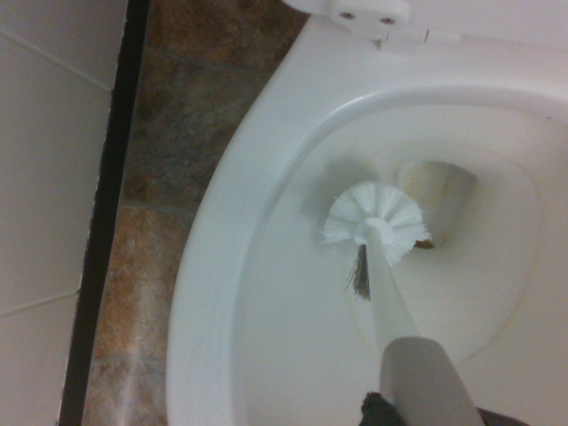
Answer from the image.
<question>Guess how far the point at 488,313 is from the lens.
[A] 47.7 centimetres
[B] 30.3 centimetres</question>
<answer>A</answer>
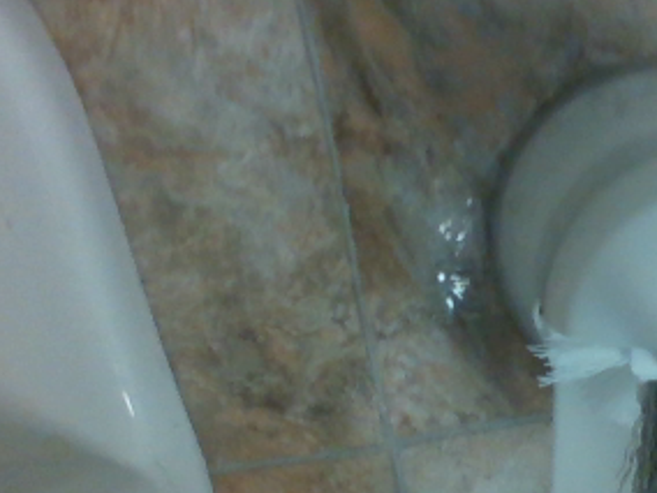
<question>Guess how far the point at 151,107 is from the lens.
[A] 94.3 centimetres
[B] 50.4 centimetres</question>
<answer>B</answer>
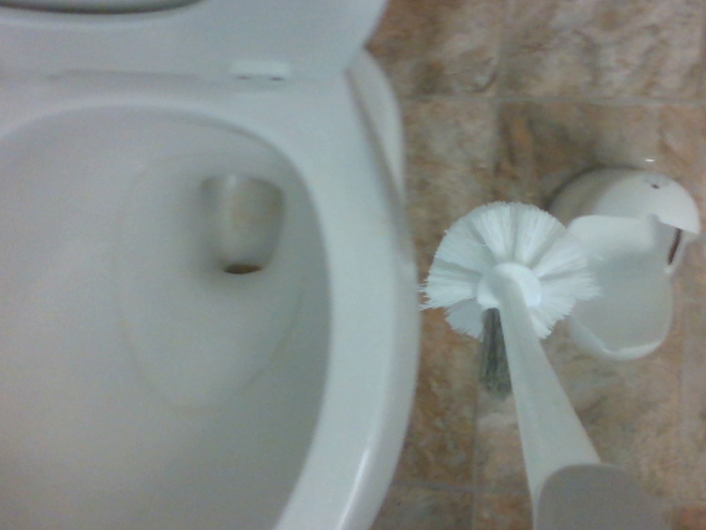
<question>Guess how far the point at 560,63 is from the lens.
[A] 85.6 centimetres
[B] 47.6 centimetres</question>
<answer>A</answer>
